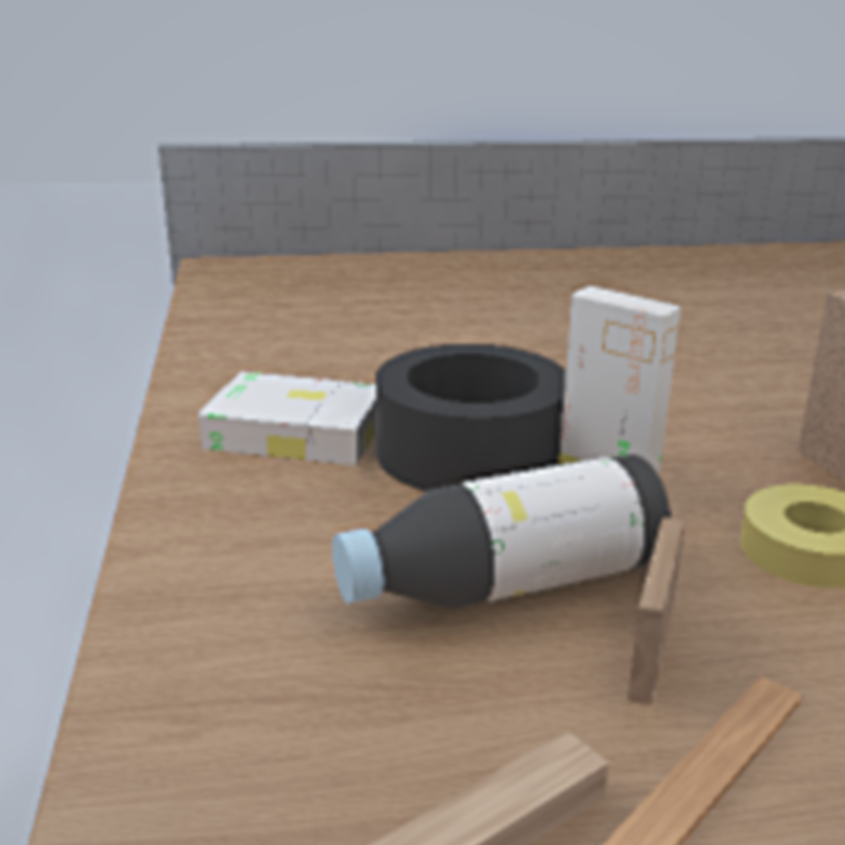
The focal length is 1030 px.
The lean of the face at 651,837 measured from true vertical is 89°.
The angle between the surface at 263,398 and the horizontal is 0°.
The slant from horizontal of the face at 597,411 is 90°.
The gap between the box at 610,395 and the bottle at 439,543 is 30 mm.
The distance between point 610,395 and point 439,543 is 150 mm.
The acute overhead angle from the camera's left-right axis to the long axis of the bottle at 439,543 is 21°.
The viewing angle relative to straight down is 66°.
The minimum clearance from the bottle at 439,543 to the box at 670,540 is 12 mm.
